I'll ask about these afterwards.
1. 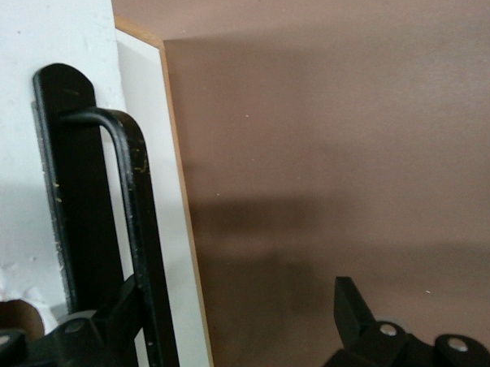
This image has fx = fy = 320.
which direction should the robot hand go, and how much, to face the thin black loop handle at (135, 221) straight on left 4.2 centimeters / up 4.6 centimeters
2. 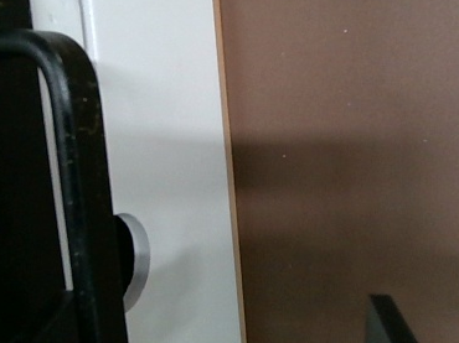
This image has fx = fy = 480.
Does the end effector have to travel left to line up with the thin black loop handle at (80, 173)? yes
